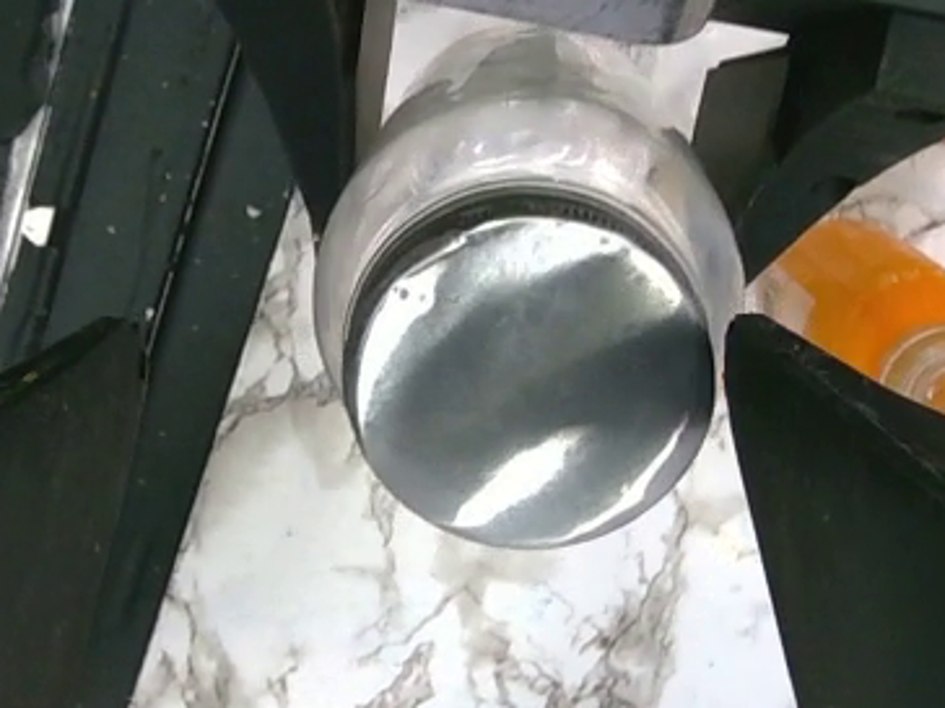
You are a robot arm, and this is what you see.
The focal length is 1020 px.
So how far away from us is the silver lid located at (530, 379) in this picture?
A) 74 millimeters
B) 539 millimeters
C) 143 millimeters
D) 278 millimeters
C)
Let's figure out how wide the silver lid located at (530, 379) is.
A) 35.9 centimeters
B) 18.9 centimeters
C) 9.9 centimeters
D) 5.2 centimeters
D)
